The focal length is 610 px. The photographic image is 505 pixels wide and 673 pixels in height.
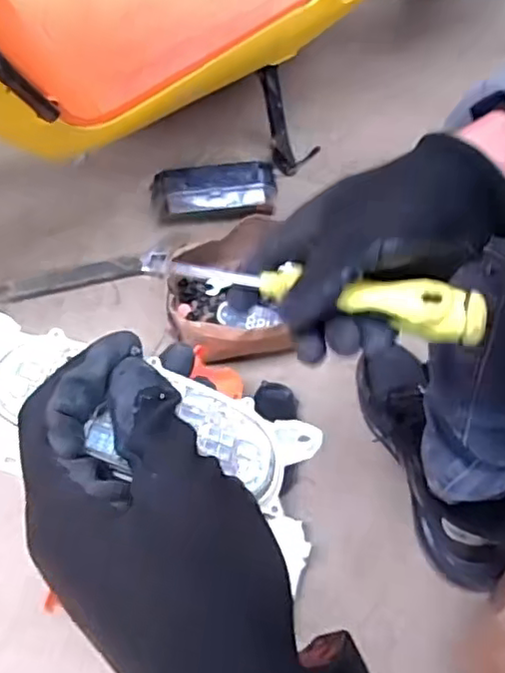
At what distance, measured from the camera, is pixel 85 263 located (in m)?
0.865

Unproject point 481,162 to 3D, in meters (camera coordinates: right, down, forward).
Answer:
(0.113, -0.089, 0.305)

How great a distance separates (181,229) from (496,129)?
624mm

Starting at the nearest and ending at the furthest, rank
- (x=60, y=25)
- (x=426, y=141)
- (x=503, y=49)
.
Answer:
(x=426, y=141)
(x=60, y=25)
(x=503, y=49)

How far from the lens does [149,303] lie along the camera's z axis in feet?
2.846

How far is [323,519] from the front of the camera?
2.446 feet

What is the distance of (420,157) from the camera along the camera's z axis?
31.9 cm

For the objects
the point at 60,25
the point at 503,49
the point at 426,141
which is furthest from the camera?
the point at 503,49

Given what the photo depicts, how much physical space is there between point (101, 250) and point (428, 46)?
77.5 cm

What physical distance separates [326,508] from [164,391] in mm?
550

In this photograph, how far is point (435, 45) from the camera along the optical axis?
1153 mm

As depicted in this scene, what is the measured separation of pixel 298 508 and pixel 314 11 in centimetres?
65.1

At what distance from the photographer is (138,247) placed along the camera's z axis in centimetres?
87.7

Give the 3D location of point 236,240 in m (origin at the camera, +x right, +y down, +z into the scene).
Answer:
(-0.024, -0.135, 0.819)

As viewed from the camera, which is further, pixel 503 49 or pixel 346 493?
pixel 503 49

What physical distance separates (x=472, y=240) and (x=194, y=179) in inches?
24.60

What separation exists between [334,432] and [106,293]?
35.8 cm

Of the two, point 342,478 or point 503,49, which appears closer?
point 342,478

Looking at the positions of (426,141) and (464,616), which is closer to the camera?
(426,141)

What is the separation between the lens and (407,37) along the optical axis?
1.144 m

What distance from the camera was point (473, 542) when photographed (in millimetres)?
648

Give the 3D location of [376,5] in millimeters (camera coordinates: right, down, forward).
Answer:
(244, -652, 1122)

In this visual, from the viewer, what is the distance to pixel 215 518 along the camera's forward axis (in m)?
0.206
